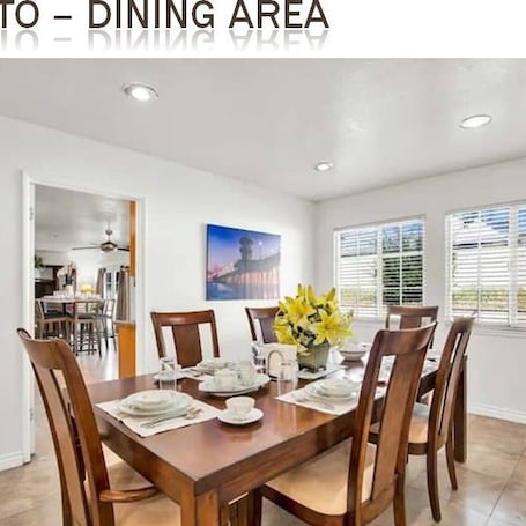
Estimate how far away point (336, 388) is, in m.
1.555
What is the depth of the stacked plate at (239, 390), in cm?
165.5
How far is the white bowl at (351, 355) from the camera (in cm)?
245.8
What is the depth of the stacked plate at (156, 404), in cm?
137.0
